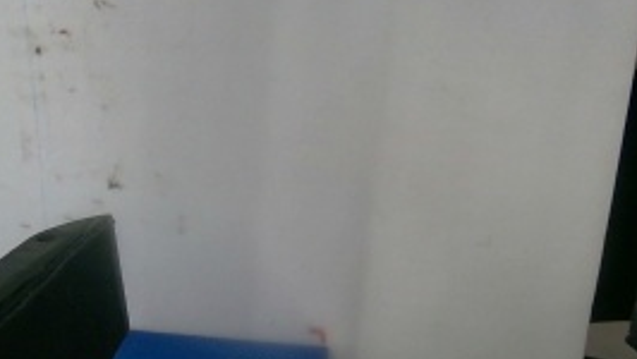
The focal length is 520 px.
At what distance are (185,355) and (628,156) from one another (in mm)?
354

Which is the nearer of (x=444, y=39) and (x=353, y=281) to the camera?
(x=444, y=39)

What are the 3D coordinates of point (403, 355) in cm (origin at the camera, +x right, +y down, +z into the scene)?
(4.7, 9.8, 28.2)

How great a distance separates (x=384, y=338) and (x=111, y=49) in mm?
208

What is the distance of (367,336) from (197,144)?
138 millimetres

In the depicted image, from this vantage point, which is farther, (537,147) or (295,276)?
(295,276)

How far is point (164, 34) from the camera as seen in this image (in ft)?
0.862

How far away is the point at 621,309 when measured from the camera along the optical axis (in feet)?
1.322

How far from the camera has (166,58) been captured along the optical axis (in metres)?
0.265

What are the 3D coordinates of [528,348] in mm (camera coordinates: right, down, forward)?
(114, 92, 275)

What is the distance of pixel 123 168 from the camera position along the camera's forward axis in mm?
276

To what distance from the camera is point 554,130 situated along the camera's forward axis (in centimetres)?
25.6

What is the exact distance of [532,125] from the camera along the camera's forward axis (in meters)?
0.256

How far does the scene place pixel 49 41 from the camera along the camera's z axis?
26.8 centimetres

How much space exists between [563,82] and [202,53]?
0.177 m

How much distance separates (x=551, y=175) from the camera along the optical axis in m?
0.259

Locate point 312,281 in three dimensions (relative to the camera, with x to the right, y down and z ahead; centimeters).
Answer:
(-0.3, 5.5, 27.8)

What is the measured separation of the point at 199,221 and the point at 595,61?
0.212 metres

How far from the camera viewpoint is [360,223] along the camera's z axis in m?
0.271
